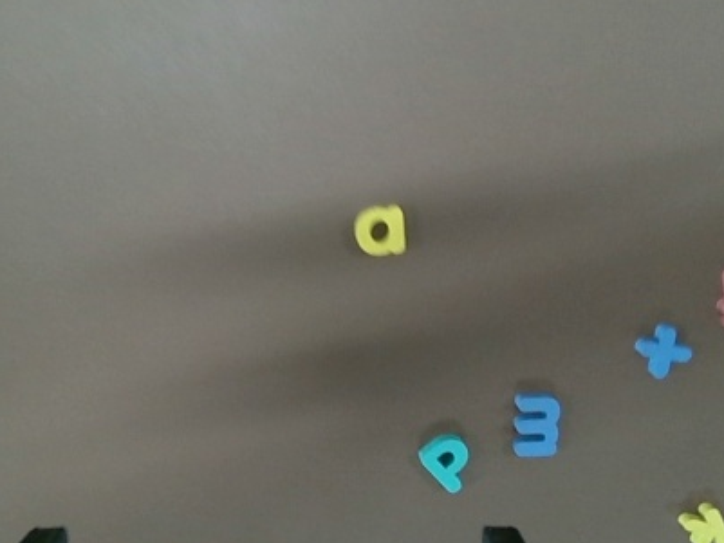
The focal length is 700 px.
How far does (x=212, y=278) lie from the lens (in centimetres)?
36.4

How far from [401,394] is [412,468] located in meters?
0.046

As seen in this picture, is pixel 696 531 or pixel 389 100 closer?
pixel 389 100

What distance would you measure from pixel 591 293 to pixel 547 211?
2.07 inches

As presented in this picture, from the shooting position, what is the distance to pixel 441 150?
0.362m

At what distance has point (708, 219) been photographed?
386 mm

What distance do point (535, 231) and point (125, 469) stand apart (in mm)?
260

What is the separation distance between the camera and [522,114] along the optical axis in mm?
362

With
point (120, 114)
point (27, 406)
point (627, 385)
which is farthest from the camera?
point (627, 385)

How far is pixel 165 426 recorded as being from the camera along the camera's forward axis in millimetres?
379

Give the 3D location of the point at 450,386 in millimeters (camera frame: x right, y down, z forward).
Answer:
(49, 64, 392)

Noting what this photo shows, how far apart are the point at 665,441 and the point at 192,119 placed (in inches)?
12.65

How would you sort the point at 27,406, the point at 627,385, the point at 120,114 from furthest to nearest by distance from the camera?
the point at 627,385
the point at 27,406
the point at 120,114

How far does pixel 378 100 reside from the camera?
352 mm

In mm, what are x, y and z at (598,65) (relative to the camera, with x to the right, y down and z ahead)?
(119, -104, 360)

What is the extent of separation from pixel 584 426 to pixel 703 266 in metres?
0.110

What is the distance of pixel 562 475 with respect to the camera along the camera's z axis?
1.354 feet

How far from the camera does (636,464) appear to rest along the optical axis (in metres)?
0.416

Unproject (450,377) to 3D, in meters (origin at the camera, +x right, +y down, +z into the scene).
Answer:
(0.048, 0.059, 0.391)

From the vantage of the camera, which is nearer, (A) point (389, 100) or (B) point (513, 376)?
(A) point (389, 100)

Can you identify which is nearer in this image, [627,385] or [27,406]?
[27,406]

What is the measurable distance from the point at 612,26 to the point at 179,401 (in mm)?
297

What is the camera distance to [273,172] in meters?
0.355
